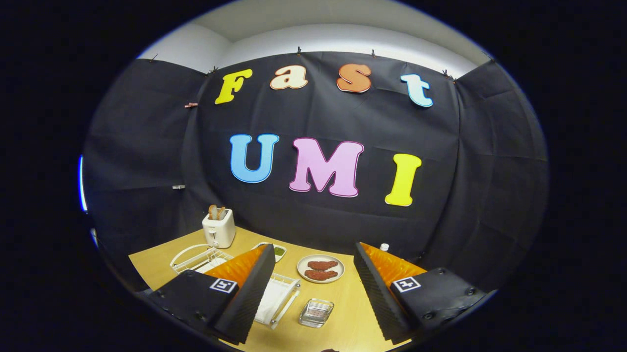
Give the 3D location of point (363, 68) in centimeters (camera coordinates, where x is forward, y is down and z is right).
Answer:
(69.7, -71.4, 27.8)

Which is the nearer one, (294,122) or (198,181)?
(294,122)

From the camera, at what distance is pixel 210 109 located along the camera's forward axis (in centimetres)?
88.7

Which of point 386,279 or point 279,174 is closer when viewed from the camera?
point 386,279

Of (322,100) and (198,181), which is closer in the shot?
(322,100)

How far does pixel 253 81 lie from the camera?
81.9 cm

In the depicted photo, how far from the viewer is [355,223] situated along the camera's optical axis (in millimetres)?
770

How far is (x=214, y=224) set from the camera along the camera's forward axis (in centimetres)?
57.7

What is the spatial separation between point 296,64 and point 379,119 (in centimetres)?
63.9

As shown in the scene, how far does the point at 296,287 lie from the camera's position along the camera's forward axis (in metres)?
0.394

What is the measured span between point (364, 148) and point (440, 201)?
0.555 m

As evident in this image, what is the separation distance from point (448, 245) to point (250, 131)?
1.327 m

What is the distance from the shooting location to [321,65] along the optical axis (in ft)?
2.409

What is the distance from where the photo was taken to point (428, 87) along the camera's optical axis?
62.3 cm

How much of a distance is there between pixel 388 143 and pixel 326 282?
0.755m

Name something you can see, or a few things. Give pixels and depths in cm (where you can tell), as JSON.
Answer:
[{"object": "small glass dish", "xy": [316, 311]}, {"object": "toaster", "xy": [219, 229], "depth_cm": 58.2}, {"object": "white wire dish rack", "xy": [188, 257]}, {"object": "wooden table", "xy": [348, 318]}, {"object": "white basket", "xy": [284, 294]}, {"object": "round plate", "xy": [320, 268], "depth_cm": 56.2}]

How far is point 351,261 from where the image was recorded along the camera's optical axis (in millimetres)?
625

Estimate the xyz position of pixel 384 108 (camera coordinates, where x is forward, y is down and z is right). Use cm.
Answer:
(70.1, -39.9, 35.5)
